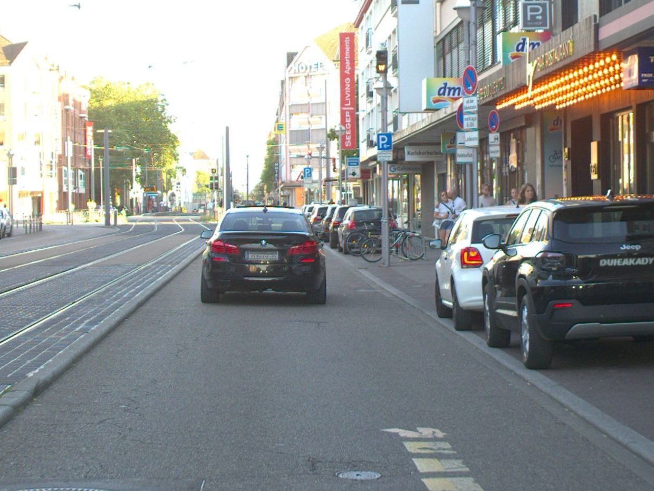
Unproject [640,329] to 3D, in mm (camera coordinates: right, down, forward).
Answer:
(2732, 723, 15837)

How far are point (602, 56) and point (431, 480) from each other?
52.4 ft

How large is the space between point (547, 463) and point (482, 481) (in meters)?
0.78

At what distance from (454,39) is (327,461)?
5338 cm

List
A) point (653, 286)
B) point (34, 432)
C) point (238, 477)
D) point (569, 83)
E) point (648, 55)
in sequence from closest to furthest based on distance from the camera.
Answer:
1. point (238, 477)
2. point (34, 432)
3. point (653, 286)
4. point (648, 55)
5. point (569, 83)

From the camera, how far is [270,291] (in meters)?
27.1

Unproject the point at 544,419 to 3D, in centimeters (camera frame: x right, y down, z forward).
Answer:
(156, 124, 1308)

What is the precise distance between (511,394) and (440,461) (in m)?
4.01

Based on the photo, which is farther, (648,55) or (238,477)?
(648,55)

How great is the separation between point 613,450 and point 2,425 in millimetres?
3951

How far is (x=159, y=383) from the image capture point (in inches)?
611

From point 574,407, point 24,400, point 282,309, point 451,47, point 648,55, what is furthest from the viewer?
point 451,47

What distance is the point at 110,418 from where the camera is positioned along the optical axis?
12694mm

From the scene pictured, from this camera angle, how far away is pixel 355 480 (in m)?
10.2

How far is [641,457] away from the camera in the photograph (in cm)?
1126

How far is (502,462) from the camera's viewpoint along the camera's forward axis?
36.1ft

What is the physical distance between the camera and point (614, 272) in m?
15.5

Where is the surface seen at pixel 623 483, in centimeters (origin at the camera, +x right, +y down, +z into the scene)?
(165, 132, 1016)

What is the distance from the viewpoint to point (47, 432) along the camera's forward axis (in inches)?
471

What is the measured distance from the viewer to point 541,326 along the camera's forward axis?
1651cm

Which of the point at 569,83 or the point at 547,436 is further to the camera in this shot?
the point at 569,83

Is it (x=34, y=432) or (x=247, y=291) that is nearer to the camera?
(x=34, y=432)

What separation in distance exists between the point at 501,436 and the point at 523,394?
9.41 ft
